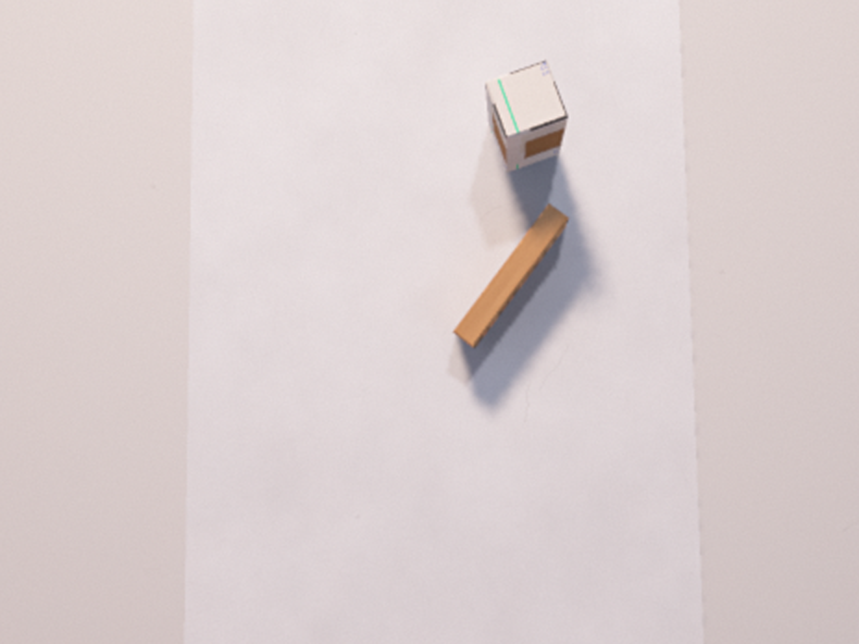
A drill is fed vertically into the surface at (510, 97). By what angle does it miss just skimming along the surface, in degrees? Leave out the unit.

90

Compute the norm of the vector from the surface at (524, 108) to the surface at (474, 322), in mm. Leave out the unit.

88

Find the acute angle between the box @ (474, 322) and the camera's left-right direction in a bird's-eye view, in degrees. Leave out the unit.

53

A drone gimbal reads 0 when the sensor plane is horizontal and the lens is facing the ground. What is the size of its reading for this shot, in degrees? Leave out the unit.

5

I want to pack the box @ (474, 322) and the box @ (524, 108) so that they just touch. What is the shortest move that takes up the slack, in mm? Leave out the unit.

23

